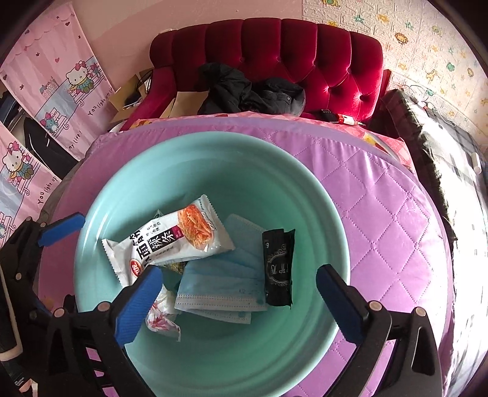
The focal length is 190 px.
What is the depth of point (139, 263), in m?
0.164
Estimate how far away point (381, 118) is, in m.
0.789
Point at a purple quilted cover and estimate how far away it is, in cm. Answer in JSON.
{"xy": [365, 173], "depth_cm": 24.3}
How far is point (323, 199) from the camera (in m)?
0.139
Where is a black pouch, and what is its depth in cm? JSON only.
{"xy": [278, 244], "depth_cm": 17.3}
